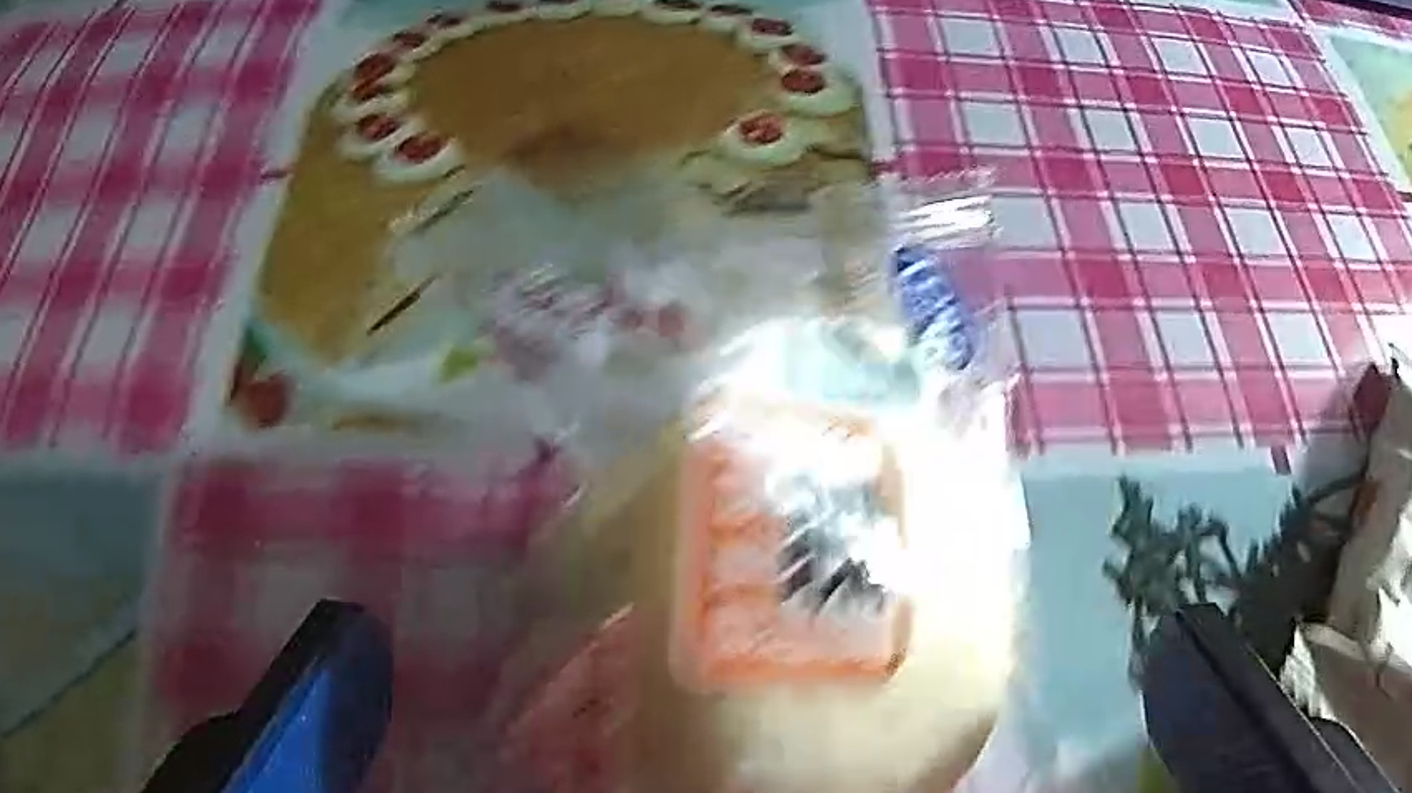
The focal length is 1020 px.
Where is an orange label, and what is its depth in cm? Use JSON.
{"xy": [787, 561], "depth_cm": 10.1}
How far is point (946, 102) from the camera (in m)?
0.204
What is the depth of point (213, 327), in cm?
16.1
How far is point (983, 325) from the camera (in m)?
0.173
